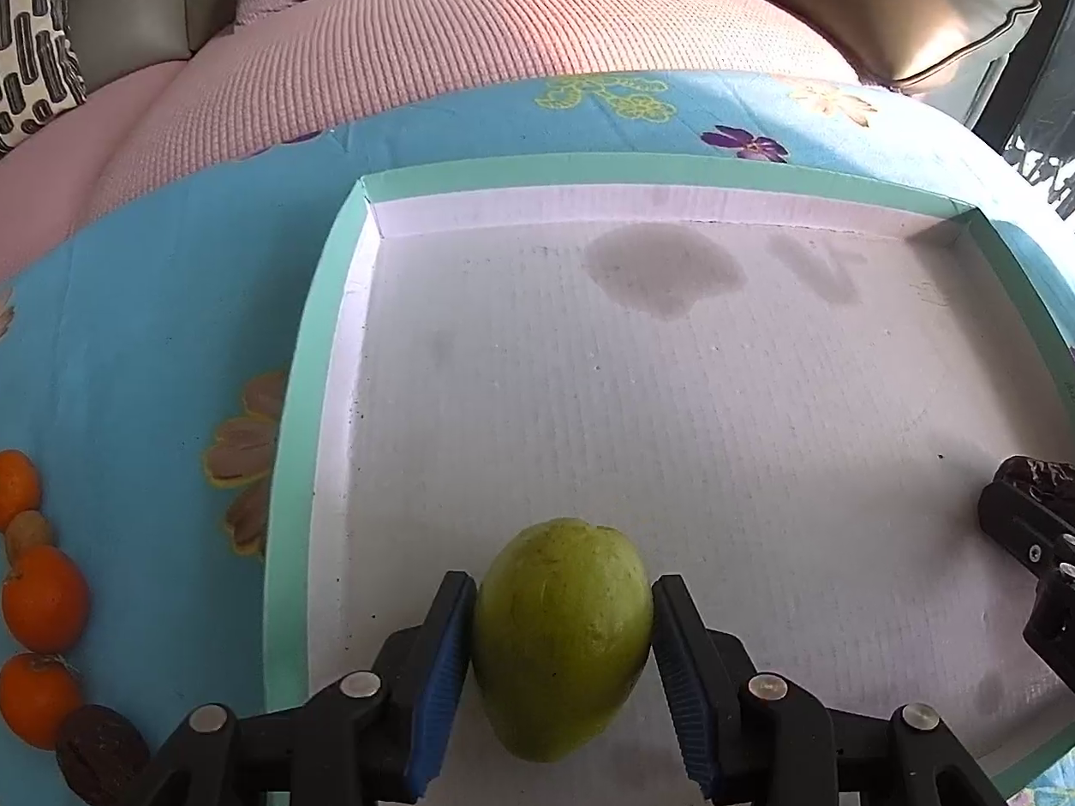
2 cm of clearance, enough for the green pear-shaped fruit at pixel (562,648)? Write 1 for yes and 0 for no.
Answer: 0
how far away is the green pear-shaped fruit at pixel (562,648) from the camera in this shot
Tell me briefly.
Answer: Somewhere near 9.3 cm.
